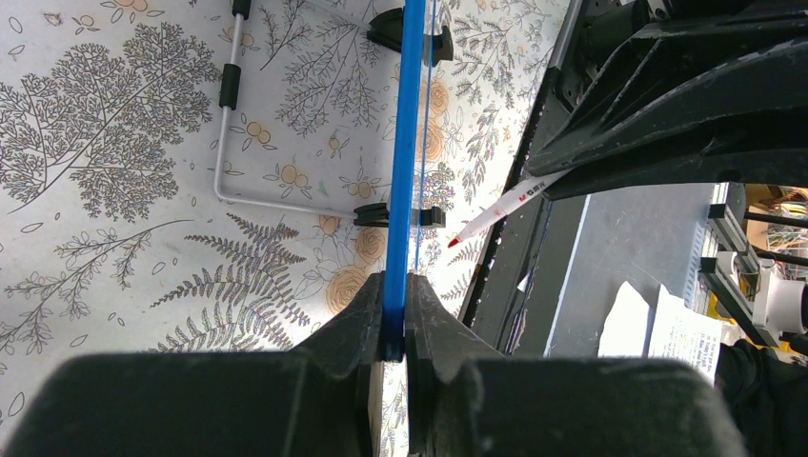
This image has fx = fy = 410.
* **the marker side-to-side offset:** right: 6.6 cm
